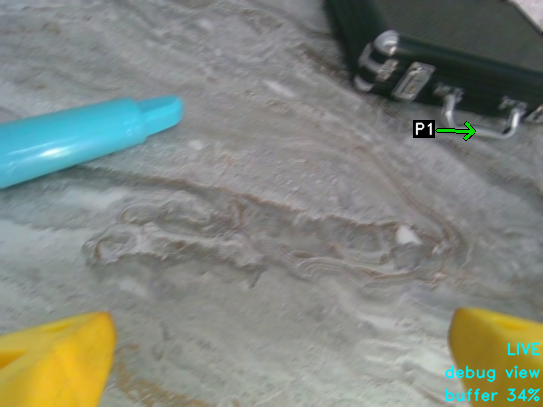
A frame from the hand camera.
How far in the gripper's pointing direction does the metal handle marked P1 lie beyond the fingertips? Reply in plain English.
Estimated 30 cm.
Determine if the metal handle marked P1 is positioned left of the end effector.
no
